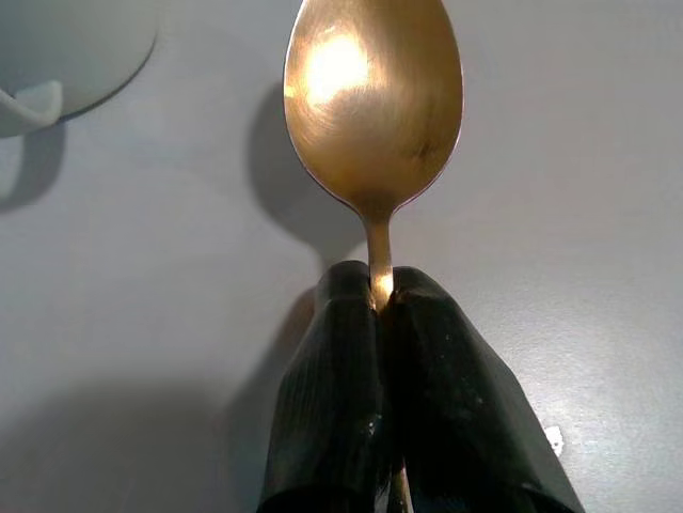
camera depth of the gold spoon at pixel <371, 107>: 104 millimeters.
the point at <196, 192> depth from viewpoint: 128 millimeters.
the gold spoon at pixel <371, 107> distance from the point at <521, 156>: 53 millimeters.
the point at <422, 158> z-depth: 104 millimeters.
the point at <133, 330> depth (from camera): 113 millimeters.
the point at <352, 265> camera depth: 103 millimeters.
distance from the point at <115, 261> to the point at <422, 158>: 88 millimeters.
